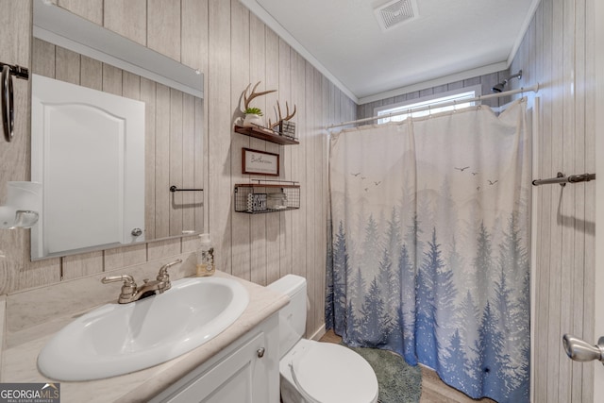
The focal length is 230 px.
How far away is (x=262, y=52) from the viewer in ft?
4.81

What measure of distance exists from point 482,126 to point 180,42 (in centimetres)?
179

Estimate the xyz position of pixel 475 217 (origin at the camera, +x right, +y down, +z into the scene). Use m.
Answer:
(1.14, 0.11, 1.50)

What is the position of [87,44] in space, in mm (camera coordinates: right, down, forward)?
(-758, -553, 806)

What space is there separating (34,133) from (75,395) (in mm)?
752

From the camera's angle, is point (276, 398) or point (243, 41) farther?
point (243, 41)

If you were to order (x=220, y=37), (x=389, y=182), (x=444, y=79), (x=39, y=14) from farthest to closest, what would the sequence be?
(x=444, y=79) → (x=389, y=182) → (x=220, y=37) → (x=39, y=14)

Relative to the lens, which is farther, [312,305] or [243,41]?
[312,305]

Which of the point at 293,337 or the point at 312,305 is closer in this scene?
the point at 293,337

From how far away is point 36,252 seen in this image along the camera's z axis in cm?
71

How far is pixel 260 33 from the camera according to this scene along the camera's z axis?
1451 mm

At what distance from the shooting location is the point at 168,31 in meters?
1.00

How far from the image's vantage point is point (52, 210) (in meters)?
0.75

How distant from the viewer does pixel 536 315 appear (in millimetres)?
1278

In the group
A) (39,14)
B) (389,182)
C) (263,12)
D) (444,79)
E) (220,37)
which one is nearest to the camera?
(39,14)

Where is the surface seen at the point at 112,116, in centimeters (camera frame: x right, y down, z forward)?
(-71, -32, 86)

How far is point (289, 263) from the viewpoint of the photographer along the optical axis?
5.52 ft

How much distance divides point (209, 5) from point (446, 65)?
1.96 metres

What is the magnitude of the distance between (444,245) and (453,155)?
631 mm

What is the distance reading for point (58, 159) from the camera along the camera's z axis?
0.75 metres

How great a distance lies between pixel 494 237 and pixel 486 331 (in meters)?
0.62

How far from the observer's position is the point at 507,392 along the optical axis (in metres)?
1.40

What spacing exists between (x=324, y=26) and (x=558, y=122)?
4.62 feet
